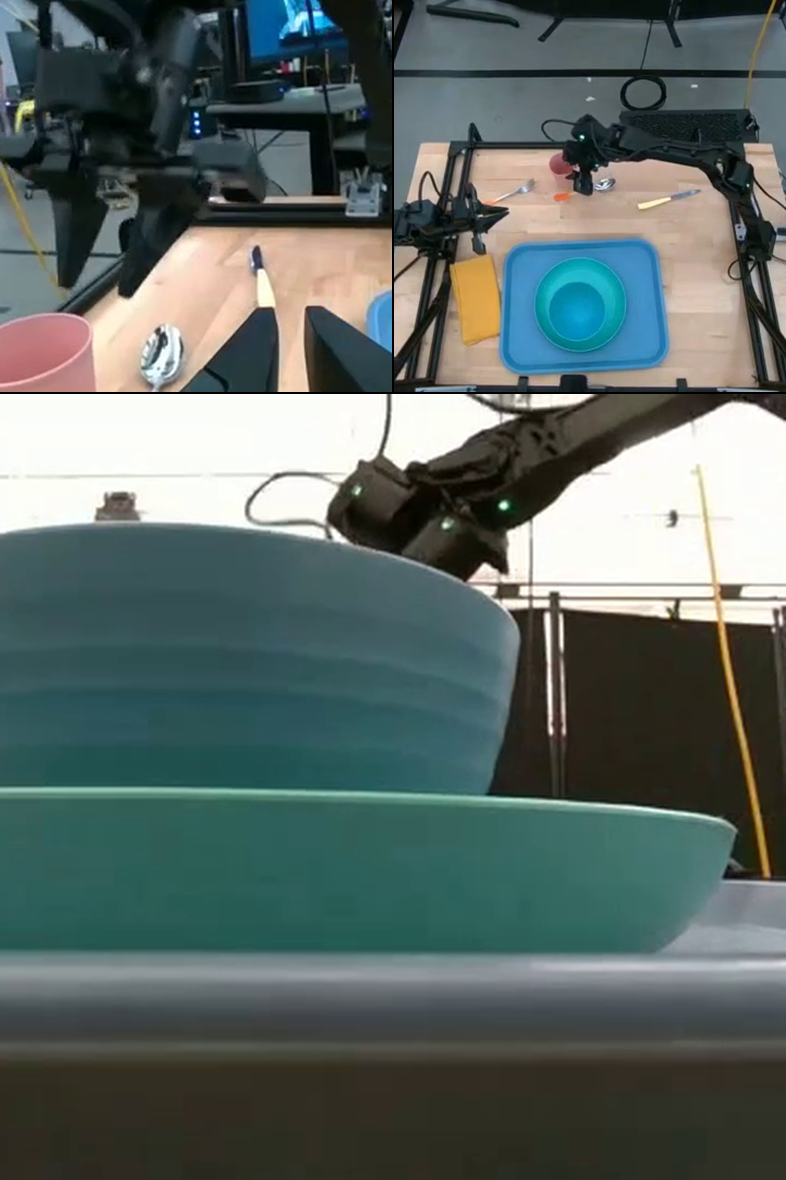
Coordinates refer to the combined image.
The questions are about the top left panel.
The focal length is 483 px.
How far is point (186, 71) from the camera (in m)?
0.322
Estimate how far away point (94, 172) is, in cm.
31.8
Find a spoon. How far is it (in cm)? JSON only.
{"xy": [159, 355], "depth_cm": 44.6}
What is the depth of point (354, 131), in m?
1.178
